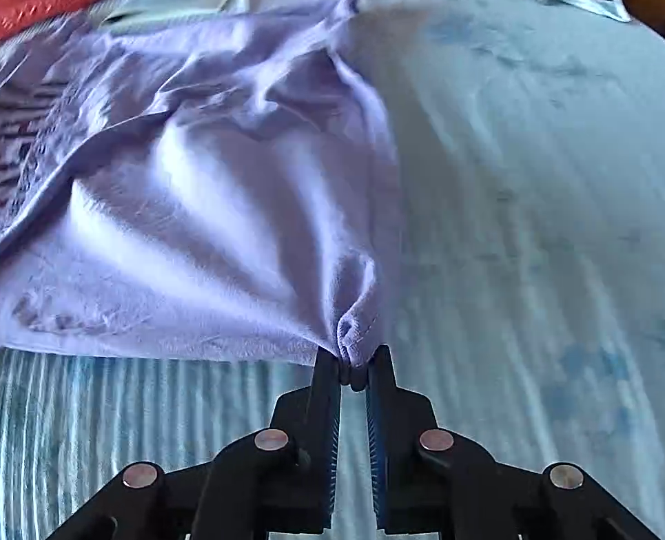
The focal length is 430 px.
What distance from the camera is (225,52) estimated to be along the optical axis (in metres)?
0.310

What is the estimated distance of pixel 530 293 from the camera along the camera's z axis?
0.198 metres

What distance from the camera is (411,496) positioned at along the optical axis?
0.226 ft

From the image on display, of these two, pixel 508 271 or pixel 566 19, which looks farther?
pixel 566 19

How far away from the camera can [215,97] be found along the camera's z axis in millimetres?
274

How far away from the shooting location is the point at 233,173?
0.670 ft

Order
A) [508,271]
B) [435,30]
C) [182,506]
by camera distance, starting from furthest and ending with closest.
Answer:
[435,30] > [508,271] > [182,506]

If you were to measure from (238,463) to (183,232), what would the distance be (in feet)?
0.483

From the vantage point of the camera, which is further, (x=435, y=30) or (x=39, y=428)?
(x=435, y=30)

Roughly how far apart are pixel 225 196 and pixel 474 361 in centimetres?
14.0

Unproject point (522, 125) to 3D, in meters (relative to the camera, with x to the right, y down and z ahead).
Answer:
(0.134, -0.101, 0.265)

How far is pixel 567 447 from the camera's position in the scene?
155 mm

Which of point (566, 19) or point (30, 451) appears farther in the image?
point (566, 19)

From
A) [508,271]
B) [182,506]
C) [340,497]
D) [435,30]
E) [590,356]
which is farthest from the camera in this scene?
[435,30]

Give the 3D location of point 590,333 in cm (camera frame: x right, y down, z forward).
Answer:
(12.8, 3.3, 18.3)

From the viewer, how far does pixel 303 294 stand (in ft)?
0.547

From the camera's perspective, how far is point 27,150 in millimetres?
275

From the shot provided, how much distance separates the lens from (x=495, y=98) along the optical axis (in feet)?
0.930

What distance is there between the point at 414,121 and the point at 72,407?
0.875 feet

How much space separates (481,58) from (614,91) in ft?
0.426

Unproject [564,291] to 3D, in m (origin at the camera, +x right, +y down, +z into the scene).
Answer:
(0.119, 0.012, 0.197)

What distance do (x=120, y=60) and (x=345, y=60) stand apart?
0.731ft

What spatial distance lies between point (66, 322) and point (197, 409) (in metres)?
0.087
